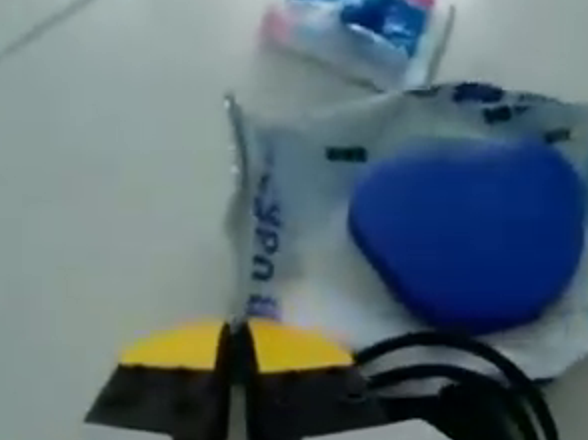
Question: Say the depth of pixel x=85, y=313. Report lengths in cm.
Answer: 13.8

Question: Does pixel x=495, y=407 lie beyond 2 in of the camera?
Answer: Yep

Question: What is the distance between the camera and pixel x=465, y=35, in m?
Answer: 0.267

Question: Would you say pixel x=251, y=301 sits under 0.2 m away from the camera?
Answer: Yep

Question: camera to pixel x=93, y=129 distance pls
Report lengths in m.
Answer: 0.180

